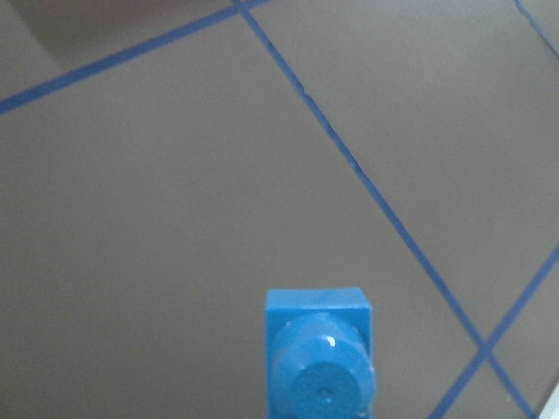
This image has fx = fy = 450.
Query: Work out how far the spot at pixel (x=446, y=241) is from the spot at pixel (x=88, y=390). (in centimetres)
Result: 33.8 cm.
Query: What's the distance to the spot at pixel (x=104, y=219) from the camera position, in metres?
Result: 0.332 m.
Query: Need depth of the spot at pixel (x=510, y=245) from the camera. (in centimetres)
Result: 47.2 cm.
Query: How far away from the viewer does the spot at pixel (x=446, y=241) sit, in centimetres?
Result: 44.3 cm.
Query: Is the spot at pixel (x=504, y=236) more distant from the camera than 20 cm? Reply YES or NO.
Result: YES.
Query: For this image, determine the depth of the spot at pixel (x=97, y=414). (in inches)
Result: 11.7 in.
